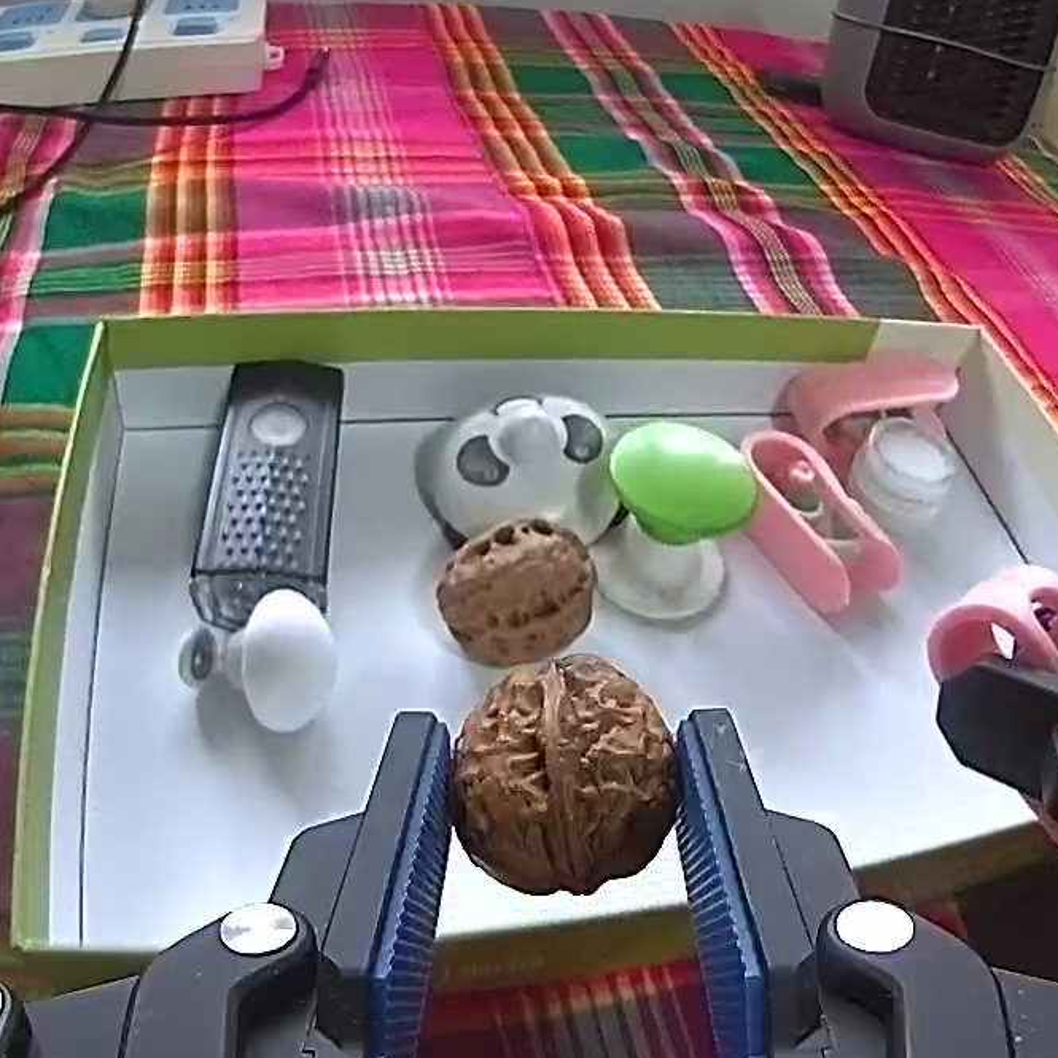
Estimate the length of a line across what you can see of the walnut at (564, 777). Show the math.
Physical span ≈ 2.8 cm
Edges: (564, 657), (564, 888)
Apparent span = 888 − 657 = 231 px
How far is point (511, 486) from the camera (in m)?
0.216
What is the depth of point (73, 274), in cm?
27.1
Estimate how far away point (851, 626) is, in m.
0.226
